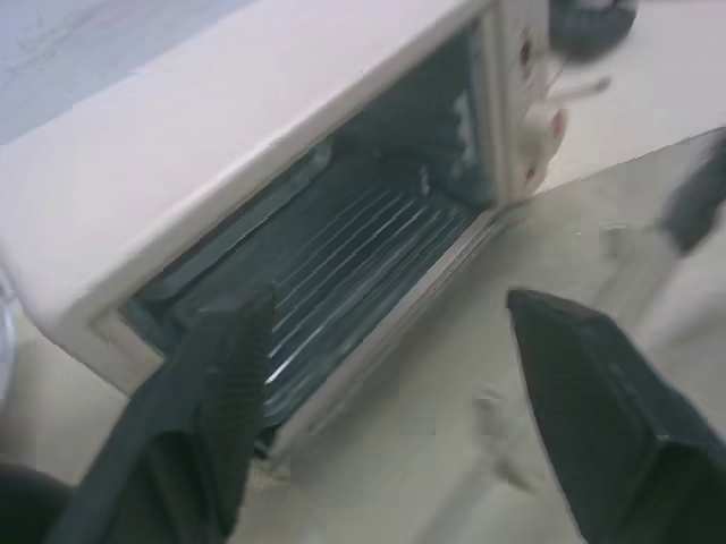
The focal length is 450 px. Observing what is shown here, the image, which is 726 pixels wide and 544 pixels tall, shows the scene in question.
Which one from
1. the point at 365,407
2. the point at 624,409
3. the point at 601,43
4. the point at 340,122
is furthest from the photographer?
the point at 601,43

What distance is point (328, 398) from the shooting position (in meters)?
0.272

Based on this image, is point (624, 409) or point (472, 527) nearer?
point (624, 409)

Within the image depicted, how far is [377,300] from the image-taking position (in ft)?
1.034

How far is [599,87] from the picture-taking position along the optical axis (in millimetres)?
449

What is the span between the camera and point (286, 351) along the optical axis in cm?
30.5

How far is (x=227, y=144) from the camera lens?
0.174m

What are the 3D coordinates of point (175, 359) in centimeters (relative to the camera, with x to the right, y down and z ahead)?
(-2.9, 1.3, 6.8)

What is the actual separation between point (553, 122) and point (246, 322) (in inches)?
12.23

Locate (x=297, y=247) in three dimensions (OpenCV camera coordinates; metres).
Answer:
(-0.054, -0.022, 0.371)

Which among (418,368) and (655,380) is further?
(418,368)

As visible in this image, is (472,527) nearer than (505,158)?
Yes

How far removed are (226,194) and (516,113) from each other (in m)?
0.219

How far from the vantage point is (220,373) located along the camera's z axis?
0.221 feet

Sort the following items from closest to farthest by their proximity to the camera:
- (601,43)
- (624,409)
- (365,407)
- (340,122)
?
(624,409) → (340,122) → (365,407) → (601,43)

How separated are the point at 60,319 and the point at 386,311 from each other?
0.198 m

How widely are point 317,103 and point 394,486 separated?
0.681ft

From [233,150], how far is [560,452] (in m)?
0.147

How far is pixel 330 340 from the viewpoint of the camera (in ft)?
0.993

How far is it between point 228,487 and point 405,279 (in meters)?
0.258

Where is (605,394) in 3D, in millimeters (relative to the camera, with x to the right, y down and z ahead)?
(36, 18, 66)

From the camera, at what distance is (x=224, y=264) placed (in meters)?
0.365

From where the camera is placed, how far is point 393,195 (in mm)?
387
